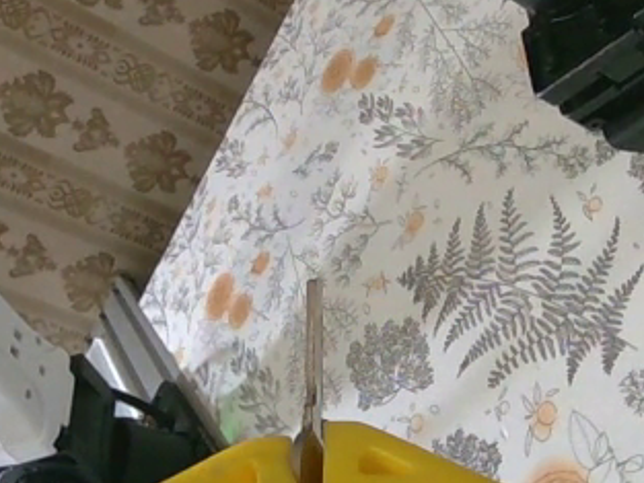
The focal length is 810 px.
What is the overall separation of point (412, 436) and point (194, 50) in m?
0.511

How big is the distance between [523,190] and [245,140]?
34.7 centimetres

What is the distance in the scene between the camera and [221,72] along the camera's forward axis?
82.5 centimetres

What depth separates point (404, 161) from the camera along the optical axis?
1.702ft

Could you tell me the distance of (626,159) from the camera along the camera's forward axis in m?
0.379

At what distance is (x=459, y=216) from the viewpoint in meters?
0.457

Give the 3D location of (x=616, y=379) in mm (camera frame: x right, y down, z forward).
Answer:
(123, 57, 345)

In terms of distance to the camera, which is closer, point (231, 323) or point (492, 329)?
point (492, 329)

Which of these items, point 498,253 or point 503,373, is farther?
point 498,253

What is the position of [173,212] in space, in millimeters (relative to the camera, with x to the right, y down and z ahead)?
(-158, -31, 852)

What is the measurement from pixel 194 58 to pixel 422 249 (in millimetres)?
430

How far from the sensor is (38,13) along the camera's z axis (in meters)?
0.729

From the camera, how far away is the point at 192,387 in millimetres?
635

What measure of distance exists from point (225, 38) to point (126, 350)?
1.075 ft

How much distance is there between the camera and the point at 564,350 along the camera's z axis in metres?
0.371

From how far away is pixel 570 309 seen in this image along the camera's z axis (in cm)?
37.6

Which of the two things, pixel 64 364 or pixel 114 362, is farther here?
pixel 114 362
